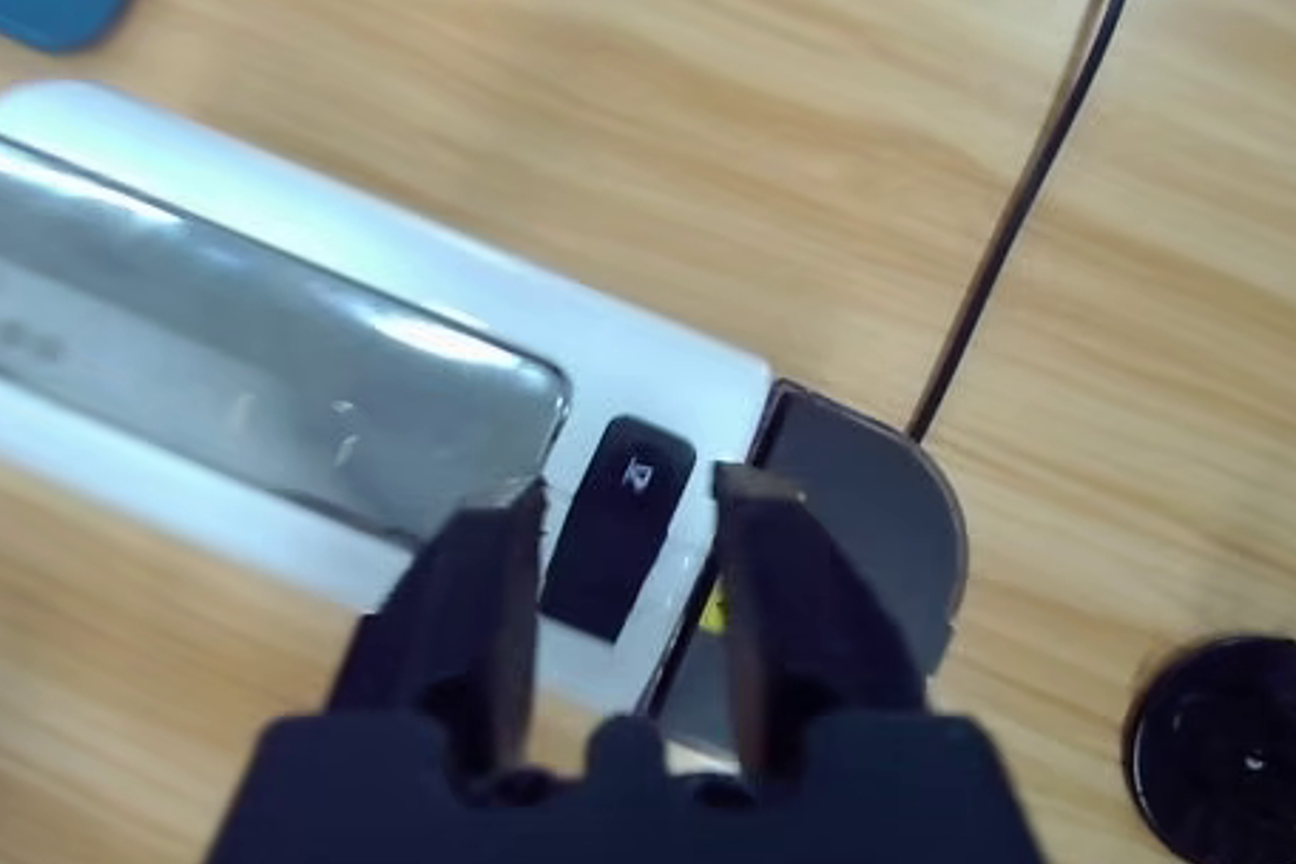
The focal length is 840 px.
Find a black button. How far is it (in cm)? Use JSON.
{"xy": [623, 527], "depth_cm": 17.9}
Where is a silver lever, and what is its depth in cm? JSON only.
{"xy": [180, 351], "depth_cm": 18.1}
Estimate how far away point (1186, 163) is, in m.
0.384
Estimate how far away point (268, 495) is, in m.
0.186
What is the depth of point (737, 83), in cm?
39.0
